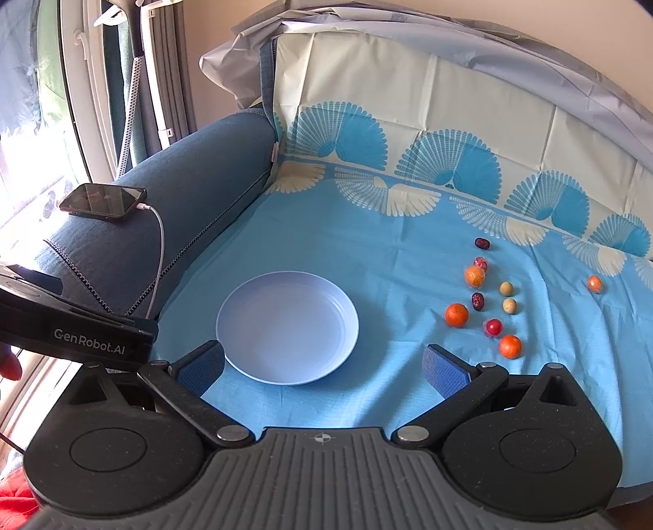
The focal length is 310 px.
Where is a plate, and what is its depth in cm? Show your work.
Pixel: (289, 326)
Opposite edges: (216, 328), (358, 328)
Size in the image = 358 - 216 = 142 px
True size: about 19.6 cm
Distance = focal length * true size / size in the image = 310 * 19.6 / 142 = 42.8 cm
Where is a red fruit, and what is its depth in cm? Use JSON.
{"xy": [477, 299], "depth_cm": 46.3}
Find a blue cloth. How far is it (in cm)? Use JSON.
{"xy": [400, 269], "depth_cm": 53.4}
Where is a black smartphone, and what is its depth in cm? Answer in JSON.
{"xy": [98, 201], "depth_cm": 37.2}
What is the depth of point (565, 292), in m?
0.48
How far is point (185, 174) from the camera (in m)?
0.49
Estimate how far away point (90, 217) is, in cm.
35.3
